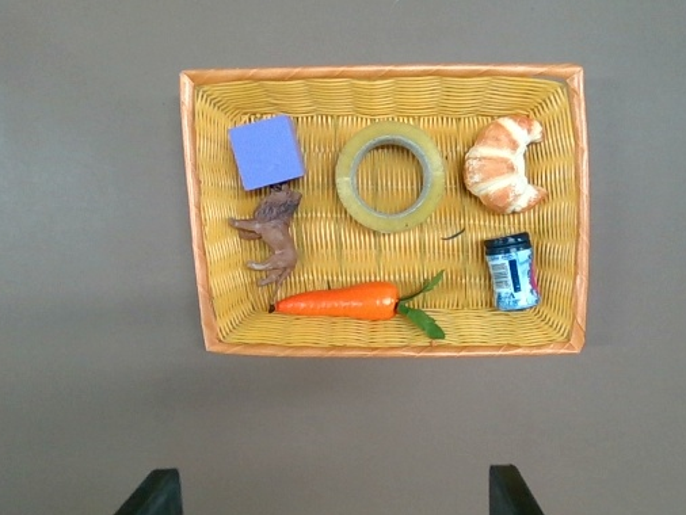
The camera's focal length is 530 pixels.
What does the small blue jar @ <509, 254> measure lengthwise (cm)? Just the number.
7.8
Give the true size of the basket @ <452, 99> along its longest axis. Report lengths in cm. Just the number.
39.4
I'd like to know the width of the small blue jar @ <509, 254>. Report lengths in cm. Just the number.
4.3
